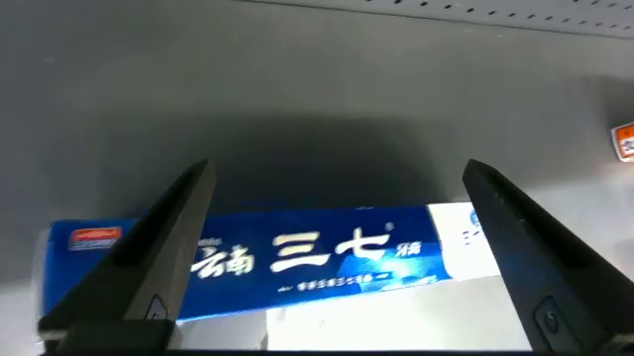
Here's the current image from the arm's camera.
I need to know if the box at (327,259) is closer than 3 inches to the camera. Nope.
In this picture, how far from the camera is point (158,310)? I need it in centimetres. Maybe 8.1 centimetres.
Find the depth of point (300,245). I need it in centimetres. I'd estimate 14.7 centimetres.
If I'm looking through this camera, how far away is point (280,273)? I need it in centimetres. Its depth is about 14.1 centimetres.
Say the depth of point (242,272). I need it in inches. 5.4 inches from the camera.
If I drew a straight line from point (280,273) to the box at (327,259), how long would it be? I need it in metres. It's about 0.022 metres.
